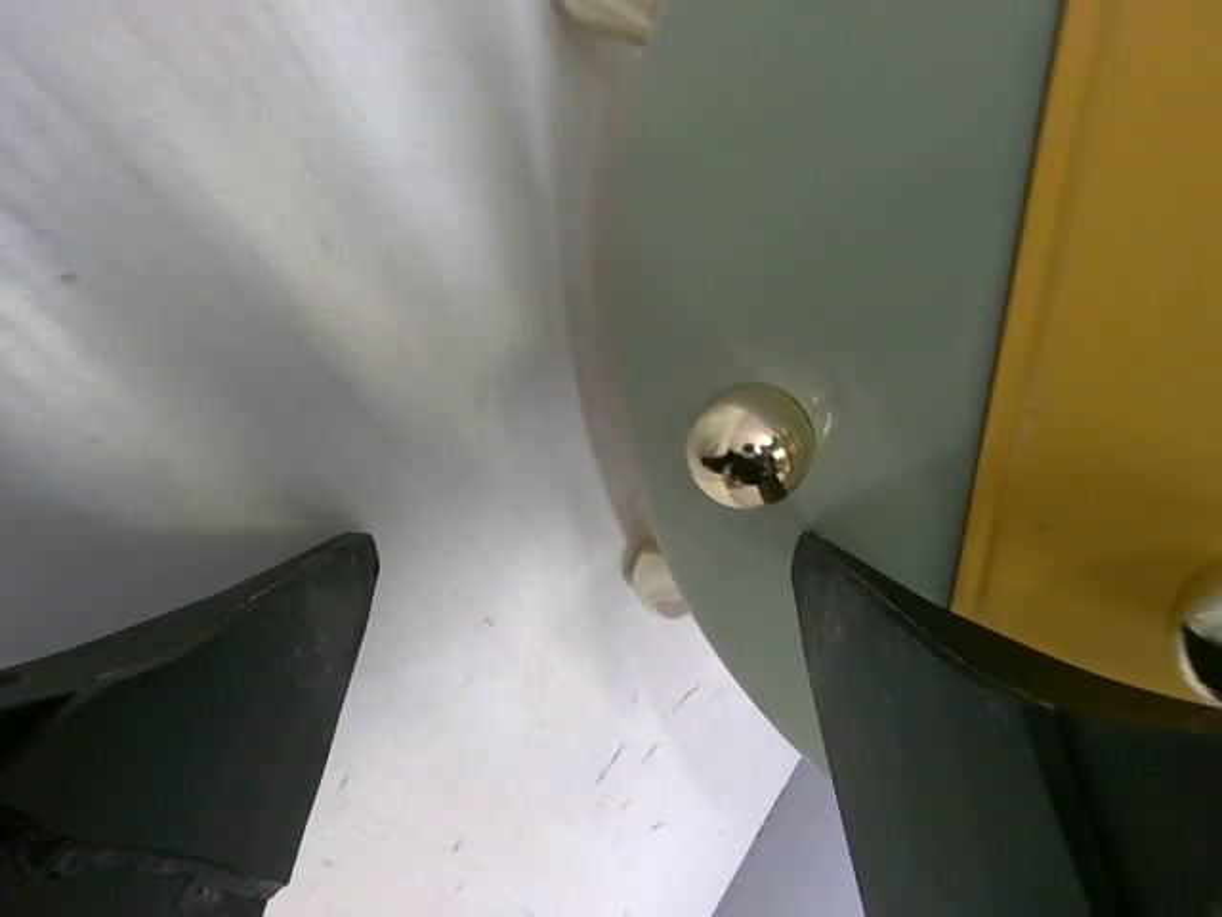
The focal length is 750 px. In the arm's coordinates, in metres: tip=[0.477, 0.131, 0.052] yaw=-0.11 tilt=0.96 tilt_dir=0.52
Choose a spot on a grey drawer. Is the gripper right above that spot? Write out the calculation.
Grey drawer: pixel (821, 251)
Going straight down, the gripper lands at: (475, 506)
Gap right in the picture ≈ 0.012 m
Gap up in the picture ≈ 0.061 m
Picture right, in the arm's axes = (cos(yaw), sin(yaw)) = (cos(-0.11), sin(-0.11)) = (0.994, -0.110)
Picture up, in the arm's axes = (-sin(yaw), cos(yaw)) = (0.110, 0.994)
Move = gap right · picture right + gap up · picture up = 0.012 · (0.994, -0.110) + 0.061 · (0.110, 0.994) = (0.019, 0.059) m
Goal = tip + move = (0.477, 0.131) + (0.019, 0.059) = (0.496, 0.190) m
Length of the move = √(0.019² + 0.059²) = 0.062 m
Lined up (within 0.02 m)? 0.062 ≥ 0.02, so no
